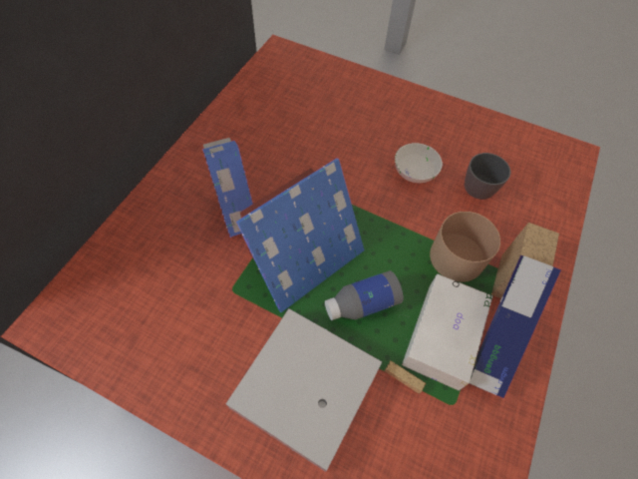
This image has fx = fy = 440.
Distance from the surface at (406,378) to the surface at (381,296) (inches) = 4.7
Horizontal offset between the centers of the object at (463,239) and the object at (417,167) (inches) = 7.7
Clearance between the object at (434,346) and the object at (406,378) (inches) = 0.3
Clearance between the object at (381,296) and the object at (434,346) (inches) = 1.3
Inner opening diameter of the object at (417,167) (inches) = 3.3
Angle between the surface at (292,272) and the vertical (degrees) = 27
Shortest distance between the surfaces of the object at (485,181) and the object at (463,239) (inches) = 3.2
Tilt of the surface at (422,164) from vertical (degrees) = 90
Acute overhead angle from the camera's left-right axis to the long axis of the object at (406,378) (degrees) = 34
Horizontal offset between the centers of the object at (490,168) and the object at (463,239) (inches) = 6.4
